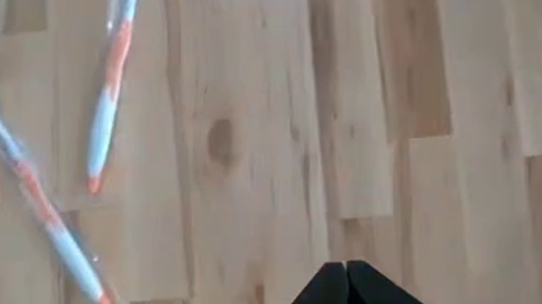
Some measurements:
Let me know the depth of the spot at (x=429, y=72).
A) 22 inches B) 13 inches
B) 13 inches
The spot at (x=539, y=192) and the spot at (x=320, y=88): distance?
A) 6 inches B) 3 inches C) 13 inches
A) 6 inches
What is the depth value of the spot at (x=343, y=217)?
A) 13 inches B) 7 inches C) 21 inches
A) 13 inches
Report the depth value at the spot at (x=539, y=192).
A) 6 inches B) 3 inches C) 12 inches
C) 12 inches
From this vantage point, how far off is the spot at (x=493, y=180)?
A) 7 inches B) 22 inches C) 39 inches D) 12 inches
D) 12 inches
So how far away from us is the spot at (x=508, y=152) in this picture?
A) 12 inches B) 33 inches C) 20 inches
A) 12 inches
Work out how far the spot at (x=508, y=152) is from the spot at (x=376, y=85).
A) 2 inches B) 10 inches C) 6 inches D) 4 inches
D) 4 inches
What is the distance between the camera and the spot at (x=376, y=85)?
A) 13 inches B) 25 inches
A) 13 inches
